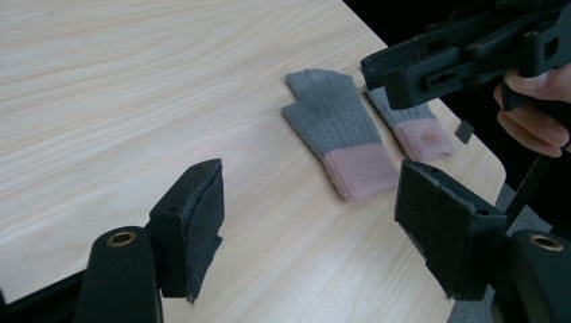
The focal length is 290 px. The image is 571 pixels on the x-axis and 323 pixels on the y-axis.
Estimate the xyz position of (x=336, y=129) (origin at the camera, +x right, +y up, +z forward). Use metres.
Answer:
(0.051, 0.033, 0.299)

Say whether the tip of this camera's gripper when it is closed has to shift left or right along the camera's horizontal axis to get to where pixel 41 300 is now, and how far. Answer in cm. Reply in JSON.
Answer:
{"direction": "left", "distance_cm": 6.1}

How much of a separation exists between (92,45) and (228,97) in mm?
123

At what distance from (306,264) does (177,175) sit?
124 mm

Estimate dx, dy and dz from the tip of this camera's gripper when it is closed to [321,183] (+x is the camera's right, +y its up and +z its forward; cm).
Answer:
(2.4, -1.3, 16.2)

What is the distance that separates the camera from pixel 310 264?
0.235 meters

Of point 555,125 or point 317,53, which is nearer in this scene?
point 555,125

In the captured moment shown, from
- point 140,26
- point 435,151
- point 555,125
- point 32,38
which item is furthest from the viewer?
point 435,151

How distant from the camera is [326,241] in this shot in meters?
0.249

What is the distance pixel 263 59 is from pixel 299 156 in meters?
0.123

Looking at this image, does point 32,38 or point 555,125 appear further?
point 32,38

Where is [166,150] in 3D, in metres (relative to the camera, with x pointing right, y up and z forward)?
(-0.095, 0.009, 0.233)

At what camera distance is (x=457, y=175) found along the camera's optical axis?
36.3cm

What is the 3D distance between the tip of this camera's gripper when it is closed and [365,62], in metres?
0.128

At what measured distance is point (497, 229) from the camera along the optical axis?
0.220ft

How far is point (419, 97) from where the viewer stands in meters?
0.162

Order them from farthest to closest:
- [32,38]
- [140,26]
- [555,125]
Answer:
[140,26]
[32,38]
[555,125]

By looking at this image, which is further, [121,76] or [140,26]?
[140,26]

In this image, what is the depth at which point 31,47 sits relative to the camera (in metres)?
0.229

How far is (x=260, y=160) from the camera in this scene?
26.2 centimetres

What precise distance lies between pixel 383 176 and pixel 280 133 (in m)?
0.108

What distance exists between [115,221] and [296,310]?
142mm

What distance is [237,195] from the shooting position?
23.8 cm

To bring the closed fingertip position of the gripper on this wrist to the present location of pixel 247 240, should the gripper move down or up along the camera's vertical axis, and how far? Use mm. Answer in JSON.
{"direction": "down", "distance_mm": 53}

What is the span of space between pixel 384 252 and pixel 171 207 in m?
0.240

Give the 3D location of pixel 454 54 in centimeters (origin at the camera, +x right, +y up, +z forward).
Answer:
(8.9, 5.7, 15.4)

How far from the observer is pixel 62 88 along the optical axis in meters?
0.224
